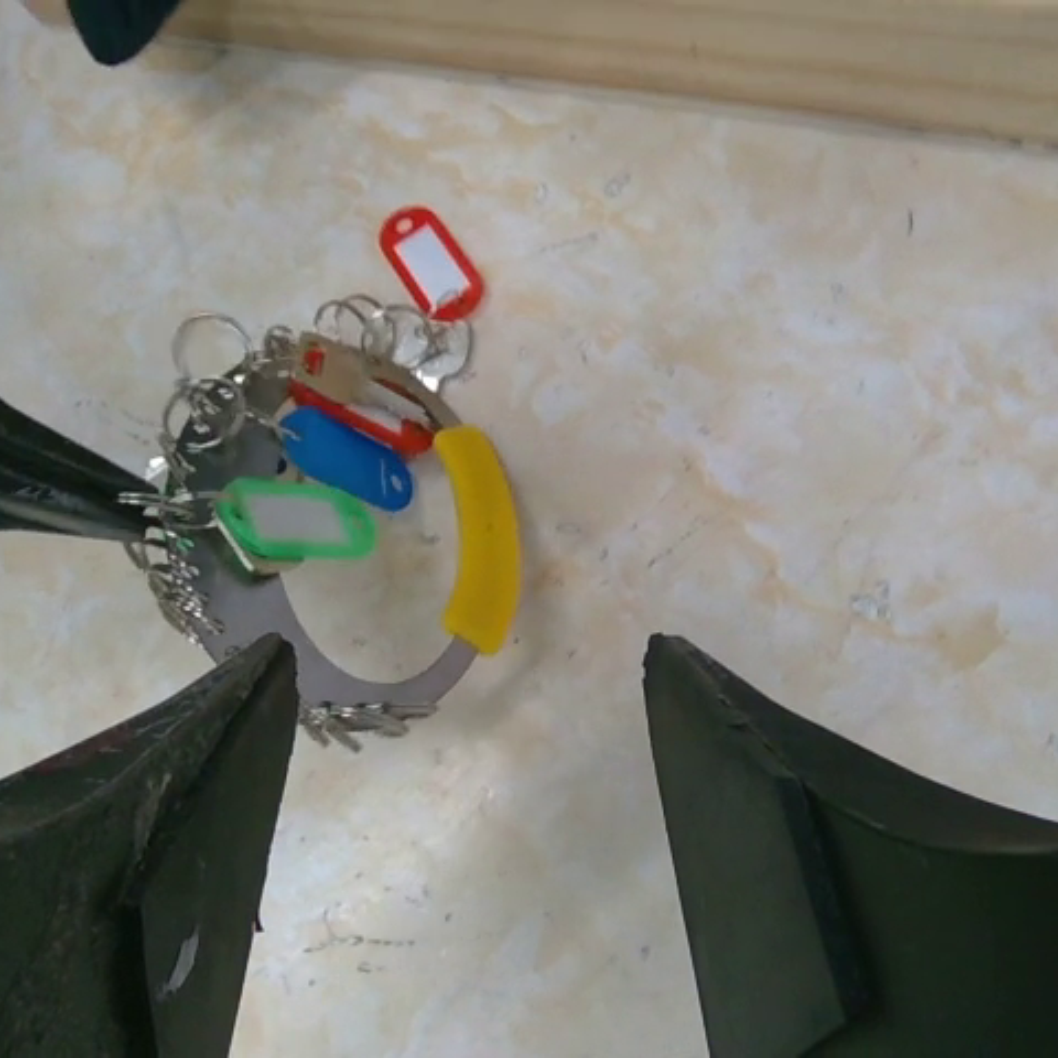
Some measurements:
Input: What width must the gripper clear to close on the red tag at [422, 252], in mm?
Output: 21 mm, roughly.
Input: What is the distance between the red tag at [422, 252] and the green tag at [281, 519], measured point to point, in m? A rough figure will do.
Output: That's roughly 0.12 m.
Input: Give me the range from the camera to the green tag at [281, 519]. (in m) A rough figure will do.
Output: It's about 0.21 m away.
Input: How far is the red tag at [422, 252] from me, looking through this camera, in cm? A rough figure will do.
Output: The red tag at [422, 252] sits about 29 cm away.
